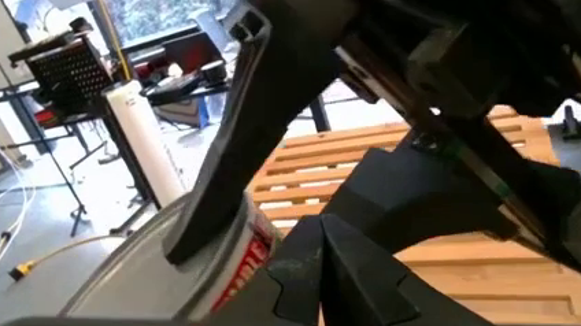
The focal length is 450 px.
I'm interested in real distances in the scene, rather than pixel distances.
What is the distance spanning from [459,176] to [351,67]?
1.86 inches

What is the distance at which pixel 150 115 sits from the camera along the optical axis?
1.809m

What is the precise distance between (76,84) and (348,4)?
236.8 cm

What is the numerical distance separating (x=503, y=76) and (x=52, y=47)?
239.9 centimetres

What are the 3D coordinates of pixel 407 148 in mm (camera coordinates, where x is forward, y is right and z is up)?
(147, 39, 5)

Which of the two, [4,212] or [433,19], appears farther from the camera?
[4,212]

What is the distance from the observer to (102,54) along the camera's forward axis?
2086 millimetres

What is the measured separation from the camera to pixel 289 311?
6.1 centimetres

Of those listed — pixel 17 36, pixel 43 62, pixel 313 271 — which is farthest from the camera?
pixel 17 36

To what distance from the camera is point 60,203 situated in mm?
3390

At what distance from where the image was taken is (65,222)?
3072mm

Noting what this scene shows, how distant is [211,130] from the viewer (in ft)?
11.880

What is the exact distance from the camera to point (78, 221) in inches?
118.83

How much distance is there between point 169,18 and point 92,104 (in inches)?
63.33

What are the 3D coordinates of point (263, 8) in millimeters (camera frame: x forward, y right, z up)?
(109, -7, 38)

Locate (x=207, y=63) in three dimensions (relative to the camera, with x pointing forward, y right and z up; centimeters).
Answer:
(233.6, -44.1, 52.7)

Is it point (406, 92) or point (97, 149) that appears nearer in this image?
point (406, 92)

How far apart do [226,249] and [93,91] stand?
2286mm

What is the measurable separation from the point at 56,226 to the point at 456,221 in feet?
11.096

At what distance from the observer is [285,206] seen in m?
0.371

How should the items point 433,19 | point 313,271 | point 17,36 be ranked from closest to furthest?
1. point 313,271
2. point 433,19
3. point 17,36

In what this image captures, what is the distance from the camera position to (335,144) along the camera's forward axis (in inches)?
17.73

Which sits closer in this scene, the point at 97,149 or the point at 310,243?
the point at 310,243
